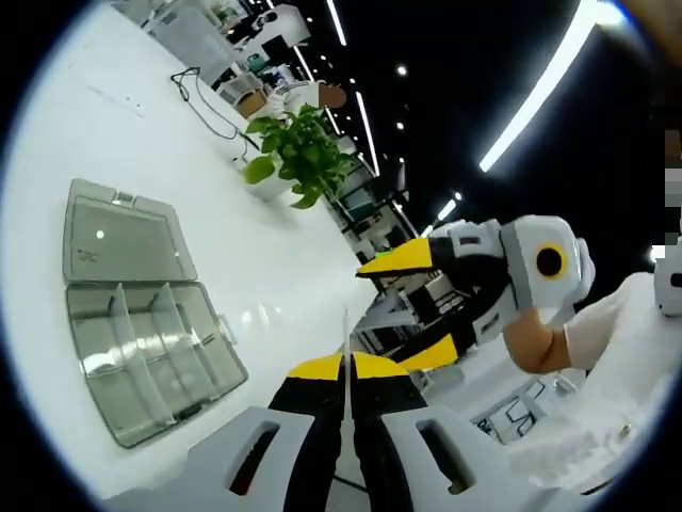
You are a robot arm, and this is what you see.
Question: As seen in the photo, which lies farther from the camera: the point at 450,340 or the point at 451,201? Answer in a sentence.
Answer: Comparing the point at 450,340 with the point at 451,201, the object at greater depth is the point at 451,201.

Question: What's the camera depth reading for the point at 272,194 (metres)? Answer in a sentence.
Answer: The distance between the lens and the point at 272,194 is 0.643m.

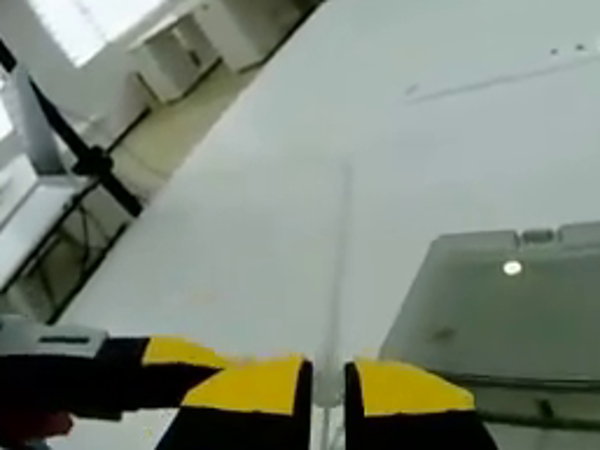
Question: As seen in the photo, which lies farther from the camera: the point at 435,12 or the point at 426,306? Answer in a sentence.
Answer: Comparing the point at 435,12 with the point at 426,306, the object at greater depth is the point at 435,12.

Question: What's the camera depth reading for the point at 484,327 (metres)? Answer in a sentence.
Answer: The distance between the lens and the point at 484,327 is 0.289m.

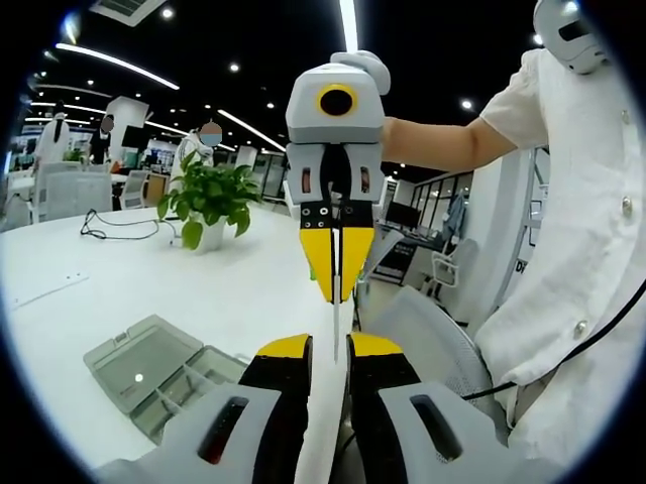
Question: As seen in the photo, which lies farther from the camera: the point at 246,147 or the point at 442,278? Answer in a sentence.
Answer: Comparing the point at 246,147 with the point at 442,278, the object at greater depth is the point at 246,147.

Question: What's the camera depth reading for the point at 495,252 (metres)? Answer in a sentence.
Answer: The distance between the lens and the point at 495,252 is 1.609m.

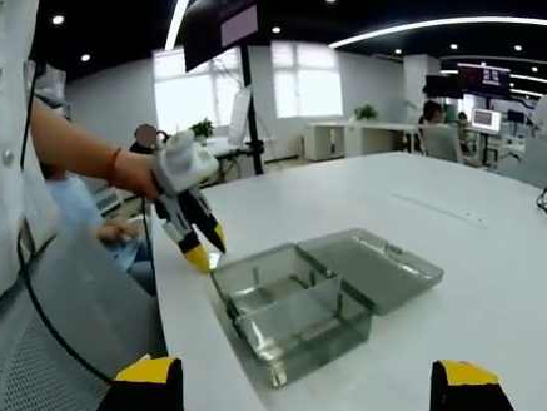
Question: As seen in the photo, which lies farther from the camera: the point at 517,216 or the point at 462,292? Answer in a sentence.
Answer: Comparing the point at 517,216 with the point at 462,292, the object at greater depth is the point at 517,216.

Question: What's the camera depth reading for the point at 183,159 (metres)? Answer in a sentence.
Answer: The distance between the lens and the point at 183,159 is 0.318m.

